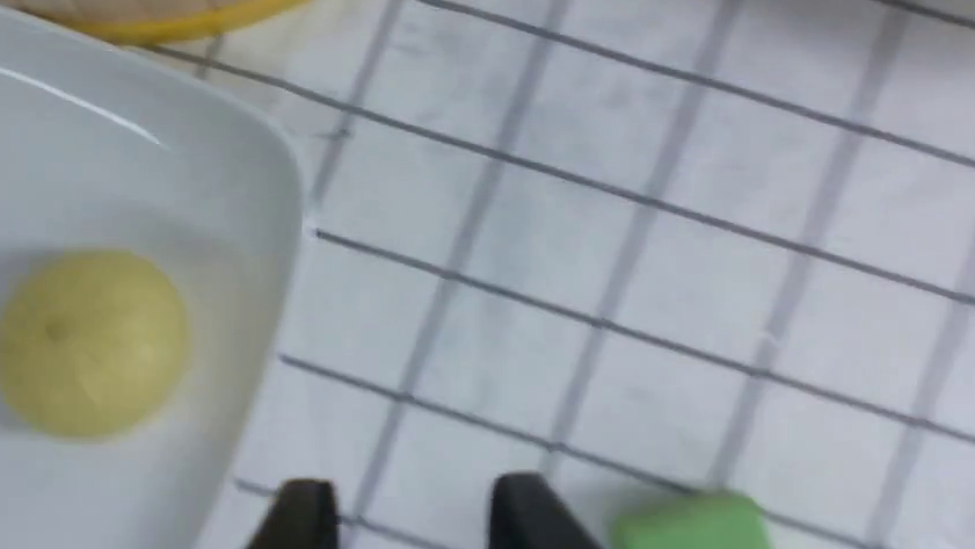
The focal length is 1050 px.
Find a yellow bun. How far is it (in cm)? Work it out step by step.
Location: (92, 320)
Edge pixels: (90, 252), (90, 436)
Size in the image = 436 - 252 = 184 px
Real size ≈ 5.0 cm
Distance = focal length · real size / size in the image = 1050 · 5.0 / 184 = 28.5 cm
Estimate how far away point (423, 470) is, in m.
0.319
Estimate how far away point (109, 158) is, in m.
0.322
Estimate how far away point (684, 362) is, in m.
0.316
